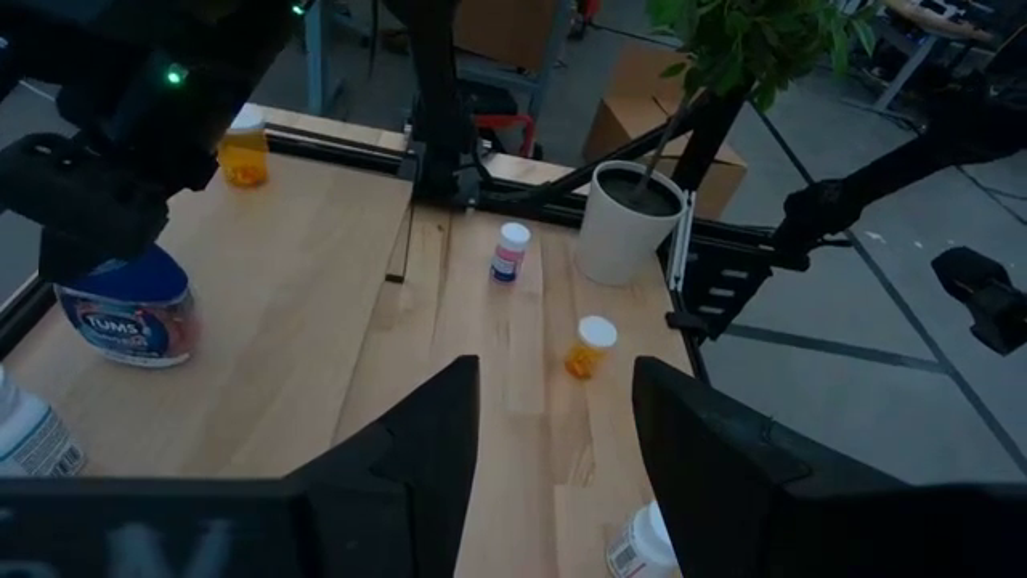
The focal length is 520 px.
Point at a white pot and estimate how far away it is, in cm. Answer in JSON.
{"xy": [621, 235], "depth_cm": 68.4}
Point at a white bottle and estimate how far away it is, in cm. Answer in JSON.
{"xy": [40, 451], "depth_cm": 26.2}
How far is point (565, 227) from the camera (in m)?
0.843
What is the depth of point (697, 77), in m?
0.554
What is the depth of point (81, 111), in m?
0.239
